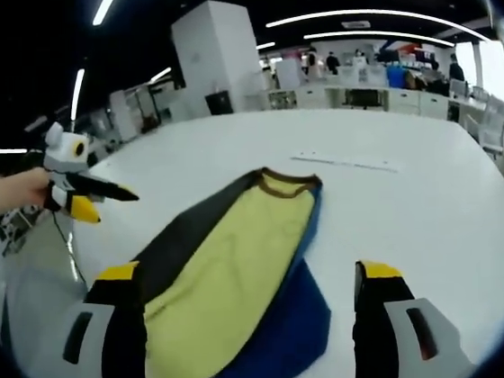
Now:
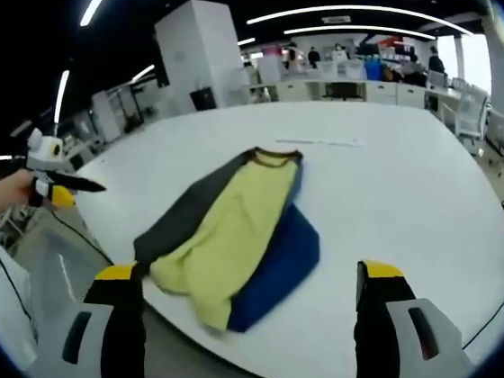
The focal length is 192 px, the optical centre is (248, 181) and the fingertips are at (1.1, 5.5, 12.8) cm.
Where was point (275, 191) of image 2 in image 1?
[281, 235]
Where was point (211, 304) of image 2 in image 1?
out of view
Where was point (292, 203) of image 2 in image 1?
[302, 258]
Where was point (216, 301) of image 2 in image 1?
out of view
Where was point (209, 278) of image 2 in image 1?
[181, 351]
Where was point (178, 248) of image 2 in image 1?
[152, 301]
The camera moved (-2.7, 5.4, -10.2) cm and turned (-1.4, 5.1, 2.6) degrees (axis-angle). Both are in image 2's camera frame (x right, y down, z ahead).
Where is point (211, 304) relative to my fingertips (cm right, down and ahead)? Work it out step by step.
Same point in image 1: out of view, so can't triangulate
Estimated depth: about 19.5 cm
Right of the camera: about -4.6 cm
Down from the camera: about 14.9 cm
From the fingertips = (right, down, depth) - fingertips = (-4.6, 14.9, 19.5) - (1.1, 5.5, 12.8) = (-5.7, 9.4, 6.7) cm
Between the fingers? no
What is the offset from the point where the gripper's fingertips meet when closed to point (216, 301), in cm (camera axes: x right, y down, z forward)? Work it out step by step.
Same point in image 1: out of view, so can't triangulate
Estimated depth: about 19.8 cm
Right of the camera: about -3.9 cm
Down from the camera: about 14.7 cm
From the fingertips = (right, down, depth) - fingertips = (-3.9, 14.7, 19.8) - (1.1, 5.5, 12.8) = (-5.0, 9.2, 7.0) cm
Between the fingers? no
